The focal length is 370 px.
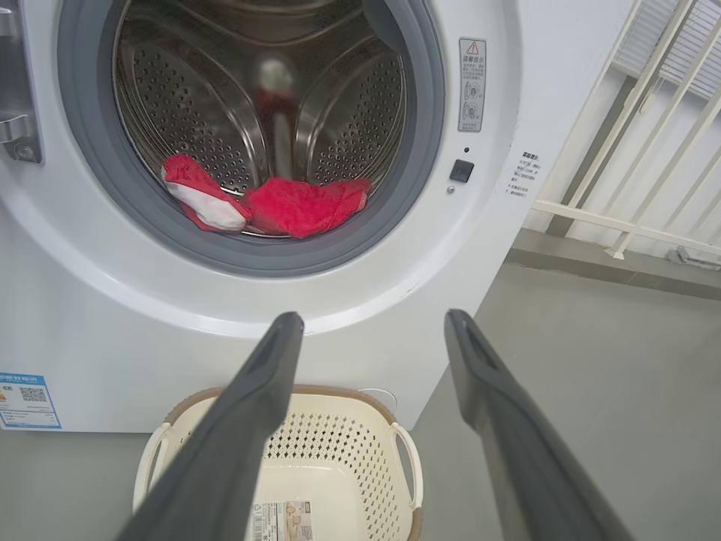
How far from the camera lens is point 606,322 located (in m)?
1.29

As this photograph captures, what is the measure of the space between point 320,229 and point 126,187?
0.21 m

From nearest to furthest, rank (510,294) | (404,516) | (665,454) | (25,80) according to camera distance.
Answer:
(25,80) < (404,516) < (665,454) < (510,294)

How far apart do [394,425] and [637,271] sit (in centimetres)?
154.6

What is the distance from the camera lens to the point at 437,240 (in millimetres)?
432

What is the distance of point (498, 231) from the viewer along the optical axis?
0.41 meters

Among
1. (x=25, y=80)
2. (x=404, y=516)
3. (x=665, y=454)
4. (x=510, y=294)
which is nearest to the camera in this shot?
(x=25, y=80)

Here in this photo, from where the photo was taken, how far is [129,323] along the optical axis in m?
0.43

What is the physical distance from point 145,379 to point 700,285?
7.143 feet

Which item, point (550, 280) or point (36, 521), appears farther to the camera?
point (550, 280)

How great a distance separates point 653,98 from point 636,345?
91.0cm

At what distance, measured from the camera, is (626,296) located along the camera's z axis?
1517 mm

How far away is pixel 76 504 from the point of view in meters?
0.42

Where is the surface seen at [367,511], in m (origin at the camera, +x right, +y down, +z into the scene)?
(0.010, 0.351, 0.510)

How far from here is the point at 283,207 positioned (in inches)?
18.20

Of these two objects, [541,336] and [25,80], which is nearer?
[25,80]

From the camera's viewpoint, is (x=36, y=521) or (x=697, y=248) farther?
(x=697, y=248)

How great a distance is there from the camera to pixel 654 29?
1.20 metres

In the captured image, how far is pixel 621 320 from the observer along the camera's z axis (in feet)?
4.35

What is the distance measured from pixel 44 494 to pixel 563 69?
0.73 meters

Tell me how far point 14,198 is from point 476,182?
0.45 m

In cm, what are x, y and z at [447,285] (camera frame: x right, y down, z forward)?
(10.8, 1.8, 44.7)

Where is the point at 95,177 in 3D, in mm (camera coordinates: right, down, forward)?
(-253, -89, 353)
